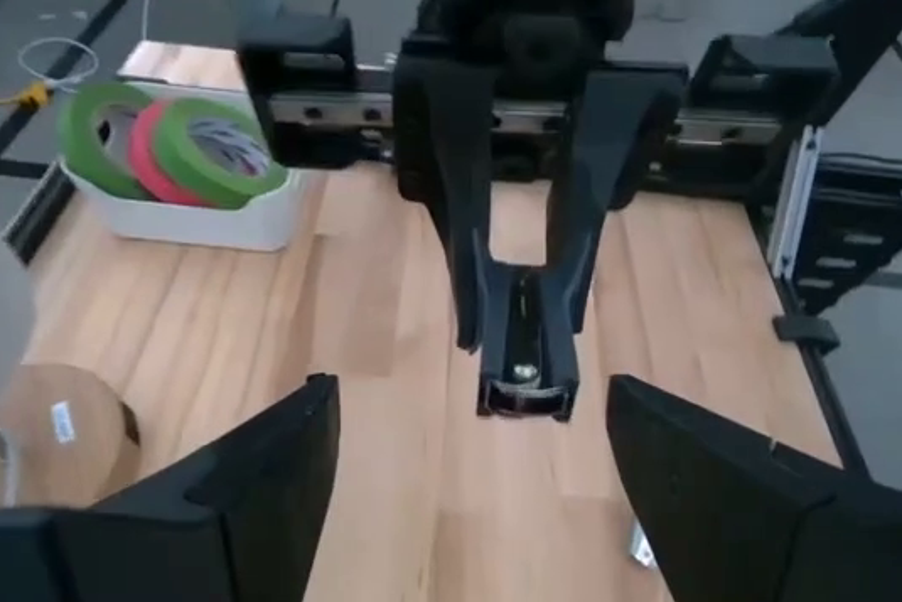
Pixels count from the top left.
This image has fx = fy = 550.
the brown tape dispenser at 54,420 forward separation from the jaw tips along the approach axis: 9.2in
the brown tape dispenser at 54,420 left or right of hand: left
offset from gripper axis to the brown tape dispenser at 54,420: 10.9in to the left / 5.9in down
